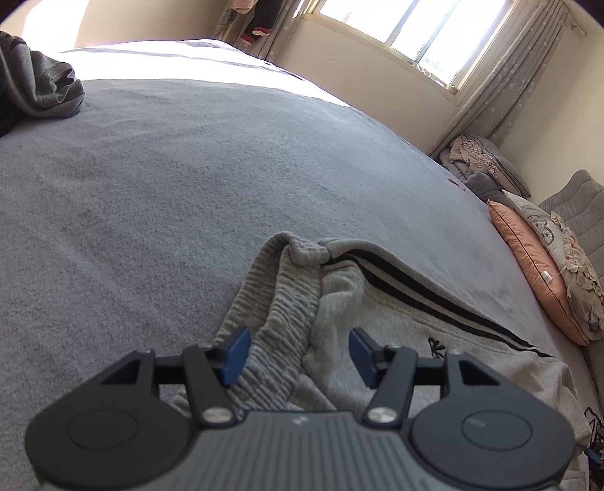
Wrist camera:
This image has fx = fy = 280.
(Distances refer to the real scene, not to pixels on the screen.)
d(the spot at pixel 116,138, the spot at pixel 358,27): 244.1 cm
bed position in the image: 188,188
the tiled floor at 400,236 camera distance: tiled floor not found
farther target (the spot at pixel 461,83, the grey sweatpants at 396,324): the spot at pixel 461,83
